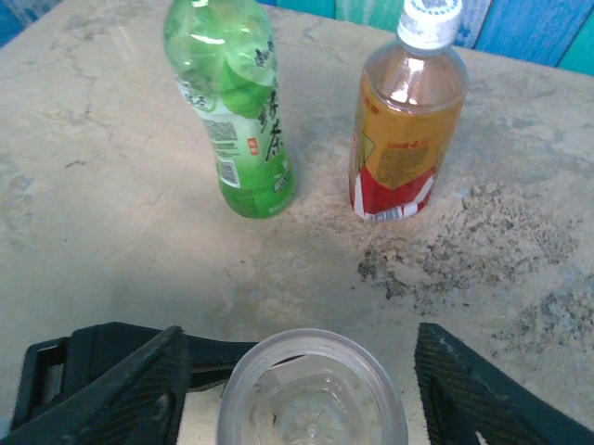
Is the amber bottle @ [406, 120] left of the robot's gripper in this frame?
No.
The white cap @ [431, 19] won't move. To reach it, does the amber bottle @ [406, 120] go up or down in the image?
Up.
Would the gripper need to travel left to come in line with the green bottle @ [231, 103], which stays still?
Yes.
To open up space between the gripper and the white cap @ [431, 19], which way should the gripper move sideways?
Left.
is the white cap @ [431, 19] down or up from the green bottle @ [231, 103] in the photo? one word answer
Up.
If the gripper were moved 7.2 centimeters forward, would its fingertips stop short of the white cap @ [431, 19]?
Yes.
